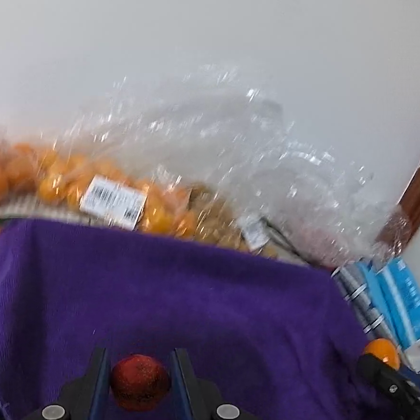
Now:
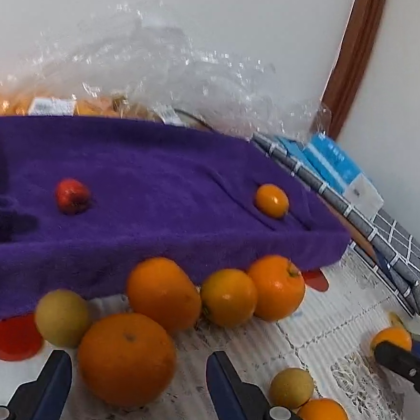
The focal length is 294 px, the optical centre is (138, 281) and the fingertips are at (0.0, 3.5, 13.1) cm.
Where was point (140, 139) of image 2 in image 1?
[217, 273]
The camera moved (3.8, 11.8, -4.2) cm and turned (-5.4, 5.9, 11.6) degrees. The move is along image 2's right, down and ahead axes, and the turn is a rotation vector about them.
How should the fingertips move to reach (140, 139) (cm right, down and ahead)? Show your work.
Match in image 1: (217, 273)
Lens distortion: too large to triangulate
Depth ≈ 30.3 cm
Right of the camera ≈ 0.2 cm
Down from the camera ≈ -16.1 cm
Offset = (right, down, depth) − fingertips = (0.2, -16.1, 30.3) − (0.0, 3.5, 13.1) = (0.2, -19.6, 17.2) cm
Between the fingers? no
